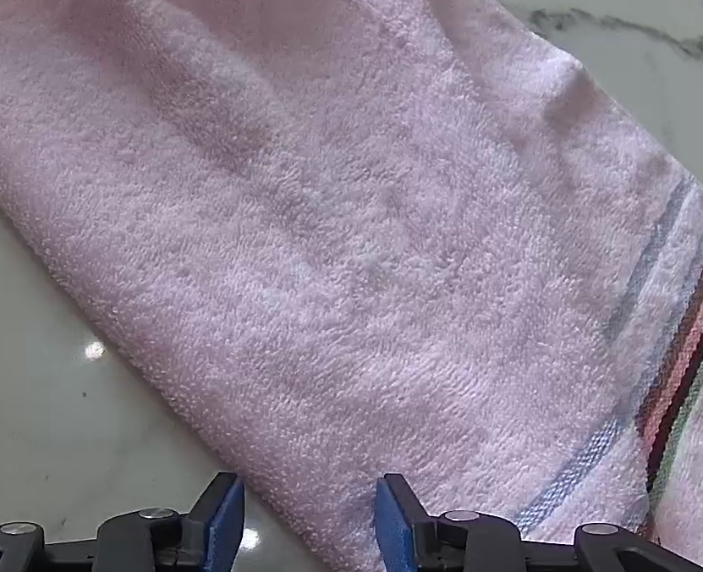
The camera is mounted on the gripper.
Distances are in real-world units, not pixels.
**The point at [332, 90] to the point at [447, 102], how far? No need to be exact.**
About 4 centimetres.

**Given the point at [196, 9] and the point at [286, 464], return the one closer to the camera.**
The point at [286, 464].

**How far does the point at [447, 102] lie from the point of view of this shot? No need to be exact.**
About 22 centimetres.

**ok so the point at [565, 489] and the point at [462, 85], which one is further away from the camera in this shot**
The point at [462, 85].

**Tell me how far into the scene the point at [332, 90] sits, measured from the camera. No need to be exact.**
About 22 centimetres.

